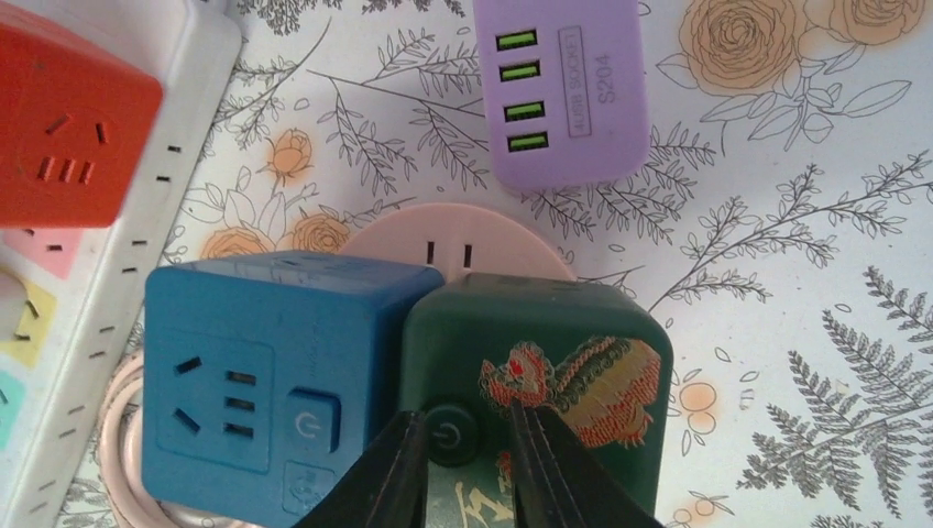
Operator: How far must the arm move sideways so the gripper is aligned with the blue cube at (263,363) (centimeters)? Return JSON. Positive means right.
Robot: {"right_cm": -4.8}
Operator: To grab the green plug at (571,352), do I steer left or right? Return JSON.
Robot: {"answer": "right"}
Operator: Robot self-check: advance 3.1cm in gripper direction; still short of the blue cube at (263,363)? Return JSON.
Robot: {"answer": false}
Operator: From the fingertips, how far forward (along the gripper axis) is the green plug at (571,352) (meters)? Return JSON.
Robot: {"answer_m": 0.006}
